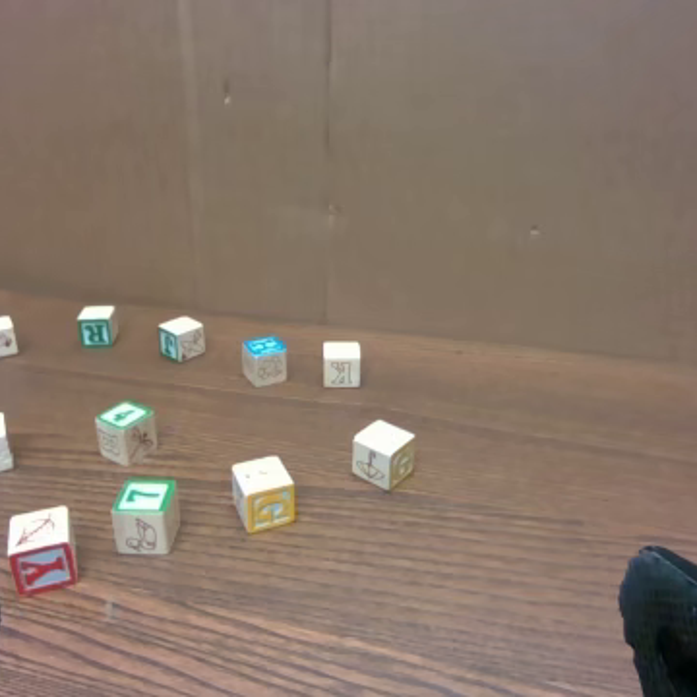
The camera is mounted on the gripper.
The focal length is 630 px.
Question: In which lateral direction, left or right, does the white cube located at (382, 454) sit relative to the gripper?
Answer: I'm going with right.

Question: Project the fingertip-to-white cube located at (382, 454) vector onto the approach axis: how long is it in centimeters?
Answer: Roughly 26.3 centimeters ahead of the tips.

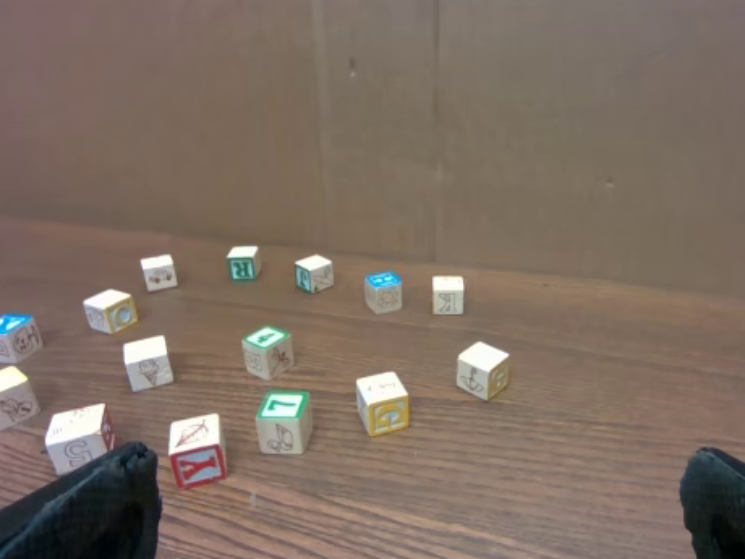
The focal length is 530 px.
Question: In which lateral direction, left or right, does the red-edged block located at (198, 462) sit relative to the gripper?
Answer: I'm going with left.

Question: Project the fingertip-to-pale cube located at (148, 362) vector onto the approach axis: how long is it in centimeters?
Answer: Roughly 27.2 centimeters ahead of the tips.

